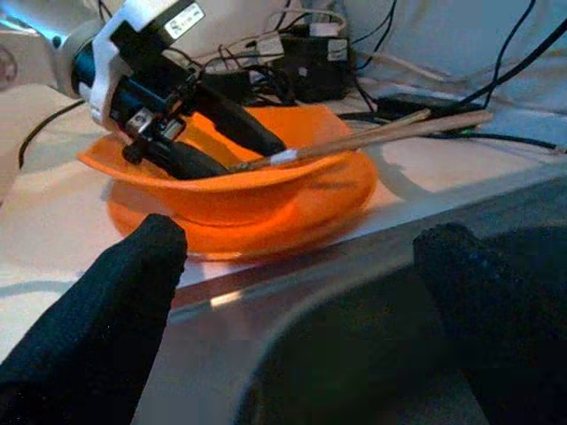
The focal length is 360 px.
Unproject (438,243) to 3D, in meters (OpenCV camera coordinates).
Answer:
(0.040, 0.009, 0.090)

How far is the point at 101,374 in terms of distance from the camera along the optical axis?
60 mm

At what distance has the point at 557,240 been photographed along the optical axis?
0.264 meters

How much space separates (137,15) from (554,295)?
0.663ft

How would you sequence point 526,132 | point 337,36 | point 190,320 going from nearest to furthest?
point 190,320, point 526,132, point 337,36

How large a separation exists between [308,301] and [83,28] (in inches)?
8.80

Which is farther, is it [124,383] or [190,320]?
[190,320]

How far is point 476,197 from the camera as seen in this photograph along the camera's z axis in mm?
297

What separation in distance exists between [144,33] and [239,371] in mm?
176

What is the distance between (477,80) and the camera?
0.441 meters

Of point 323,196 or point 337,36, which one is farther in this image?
point 337,36

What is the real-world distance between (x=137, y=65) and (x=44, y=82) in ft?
0.263

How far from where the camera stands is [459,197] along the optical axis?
29.8 cm

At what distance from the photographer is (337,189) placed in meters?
0.283

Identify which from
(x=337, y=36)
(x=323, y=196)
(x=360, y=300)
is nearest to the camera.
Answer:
(x=360, y=300)

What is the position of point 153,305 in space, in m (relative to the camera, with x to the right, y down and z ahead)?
(-0.029, 0.022, 0.079)

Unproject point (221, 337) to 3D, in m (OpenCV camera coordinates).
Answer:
(-0.031, 0.064, 0.174)

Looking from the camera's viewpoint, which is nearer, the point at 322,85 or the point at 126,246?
the point at 126,246

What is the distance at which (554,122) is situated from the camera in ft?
1.247

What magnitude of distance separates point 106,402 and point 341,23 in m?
0.697

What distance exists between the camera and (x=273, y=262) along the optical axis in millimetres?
221

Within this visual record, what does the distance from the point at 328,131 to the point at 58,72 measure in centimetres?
19.8

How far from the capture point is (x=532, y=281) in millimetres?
68
